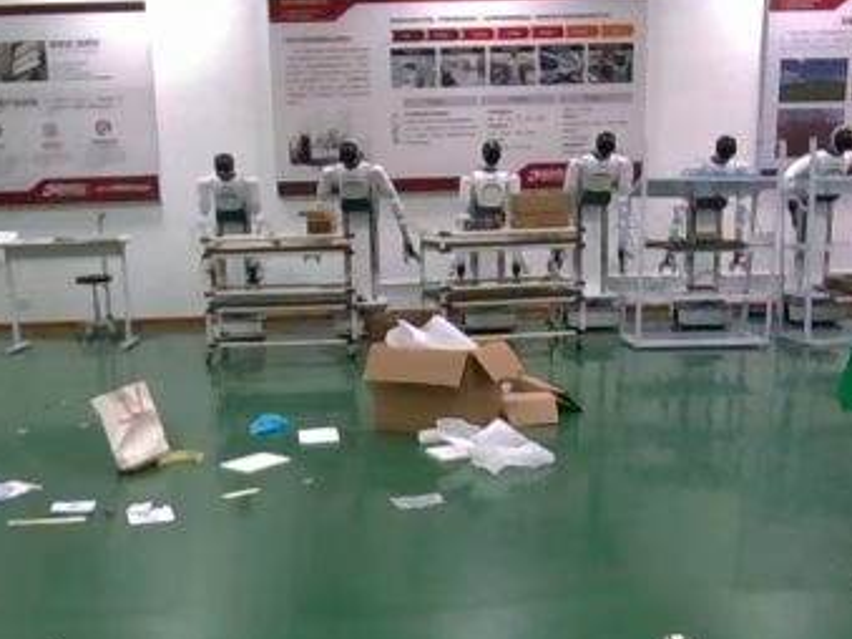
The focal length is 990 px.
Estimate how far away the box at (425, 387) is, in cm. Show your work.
True size ~ 56.1 cm
Edges: (373, 387), (501, 387)
Size in pixels = 501 - 373 = 128 px
Distance from the camera = focal length * true size / size in pixels = 990 * 56.1 / 128 = 433.9 cm
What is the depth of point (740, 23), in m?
5.803
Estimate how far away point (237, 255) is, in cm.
547.2
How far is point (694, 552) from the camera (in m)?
2.930
